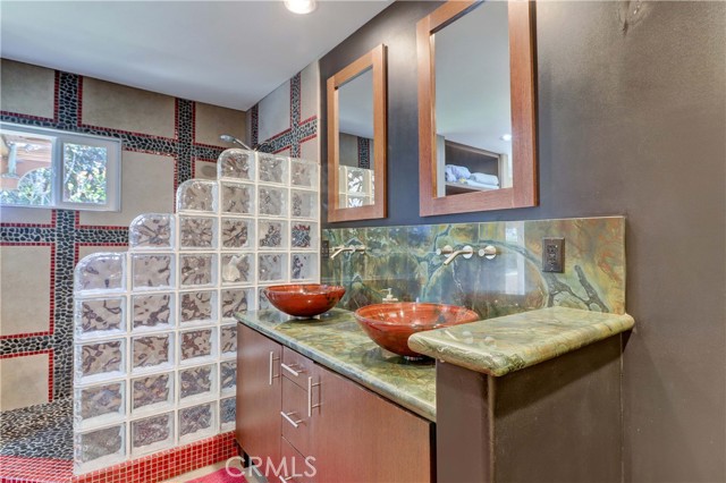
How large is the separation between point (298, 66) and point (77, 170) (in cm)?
181

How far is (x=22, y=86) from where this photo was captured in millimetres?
2492

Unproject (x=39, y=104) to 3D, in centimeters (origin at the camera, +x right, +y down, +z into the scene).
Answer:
(-228, -96, 255)

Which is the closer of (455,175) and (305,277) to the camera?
(455,175)

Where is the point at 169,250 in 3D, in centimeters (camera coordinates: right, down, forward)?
(-101, 4, 189)

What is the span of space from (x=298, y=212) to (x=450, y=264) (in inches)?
46.6

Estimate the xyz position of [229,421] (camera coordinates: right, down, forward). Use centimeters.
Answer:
(-78, 106, 213)

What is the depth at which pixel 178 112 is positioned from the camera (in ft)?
10.1

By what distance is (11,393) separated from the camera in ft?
7.89

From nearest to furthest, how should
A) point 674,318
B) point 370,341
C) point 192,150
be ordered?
point 674,318, point 370,341, point 192,150

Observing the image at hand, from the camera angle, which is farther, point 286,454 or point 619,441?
point 286,454

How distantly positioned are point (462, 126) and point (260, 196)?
4.08 feet

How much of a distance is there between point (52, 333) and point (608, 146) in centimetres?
342

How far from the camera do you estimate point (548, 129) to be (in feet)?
4.08

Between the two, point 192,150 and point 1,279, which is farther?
point 192,150

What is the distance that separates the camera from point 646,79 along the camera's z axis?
1.03 meters

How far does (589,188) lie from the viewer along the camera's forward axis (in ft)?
3.75

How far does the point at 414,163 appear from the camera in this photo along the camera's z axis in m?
1.76

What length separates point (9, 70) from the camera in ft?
8.09

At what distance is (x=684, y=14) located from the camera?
963 mm

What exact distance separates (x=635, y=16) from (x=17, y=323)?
143 inches

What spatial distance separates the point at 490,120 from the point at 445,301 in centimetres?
76

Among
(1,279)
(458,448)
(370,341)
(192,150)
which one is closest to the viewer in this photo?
(458,448)
